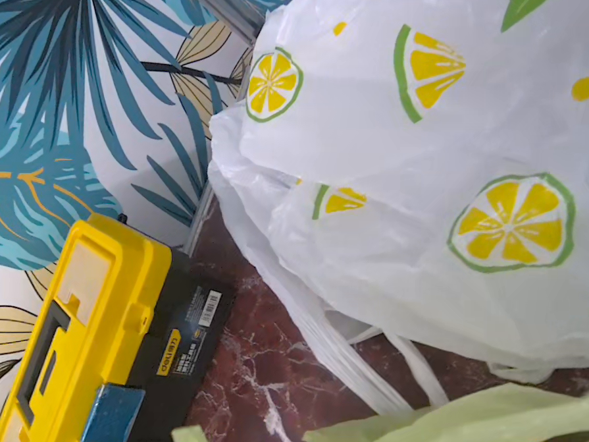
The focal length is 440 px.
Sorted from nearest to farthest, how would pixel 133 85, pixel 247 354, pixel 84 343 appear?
pixel 84 343 < pixel 247 354 < pixel 133 85

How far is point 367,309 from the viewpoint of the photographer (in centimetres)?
35.7

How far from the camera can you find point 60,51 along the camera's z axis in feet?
1.705

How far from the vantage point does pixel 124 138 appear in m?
0.607

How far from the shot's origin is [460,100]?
13.76 inches

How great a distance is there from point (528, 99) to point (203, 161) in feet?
1.646

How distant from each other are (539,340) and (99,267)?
14.91 inches

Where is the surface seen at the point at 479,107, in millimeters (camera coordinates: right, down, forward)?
(115, -69, 341)

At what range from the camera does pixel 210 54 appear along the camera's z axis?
701 mm

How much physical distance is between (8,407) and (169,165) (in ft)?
1.288

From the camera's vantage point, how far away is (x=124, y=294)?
0.429m

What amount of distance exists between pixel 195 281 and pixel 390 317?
234 millimetres

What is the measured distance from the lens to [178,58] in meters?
0.657

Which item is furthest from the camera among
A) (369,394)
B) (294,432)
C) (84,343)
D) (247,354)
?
(247,354)

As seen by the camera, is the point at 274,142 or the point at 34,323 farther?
the point at 34,323

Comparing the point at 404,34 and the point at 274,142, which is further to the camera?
the point at 274,142

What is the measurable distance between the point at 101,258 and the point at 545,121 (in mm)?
390

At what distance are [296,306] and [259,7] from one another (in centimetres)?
47.2

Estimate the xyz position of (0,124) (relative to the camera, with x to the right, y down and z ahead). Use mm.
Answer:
(-354, -112, 474)

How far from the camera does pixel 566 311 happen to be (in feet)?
1.011

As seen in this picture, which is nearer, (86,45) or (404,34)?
(404,34)

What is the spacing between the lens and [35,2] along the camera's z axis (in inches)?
19.24

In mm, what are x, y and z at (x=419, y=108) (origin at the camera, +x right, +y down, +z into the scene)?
(86, -77, 372)
